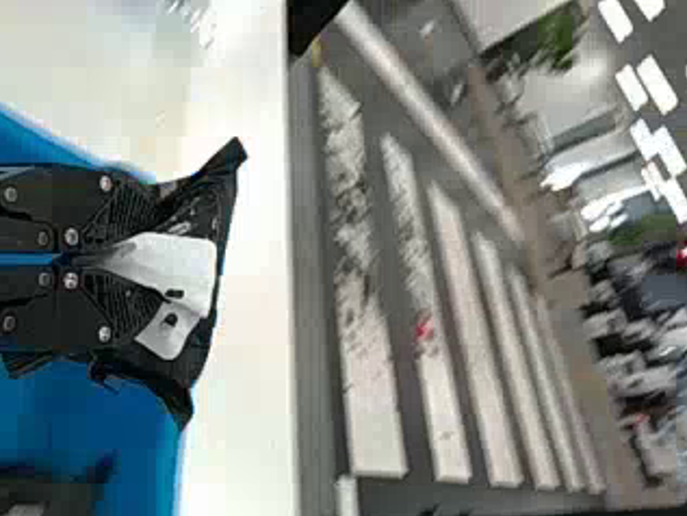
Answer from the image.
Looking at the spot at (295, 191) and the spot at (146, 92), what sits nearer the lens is the spot at (146, 92).
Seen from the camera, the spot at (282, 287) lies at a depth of 0.5m.
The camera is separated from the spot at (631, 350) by 6.7m.
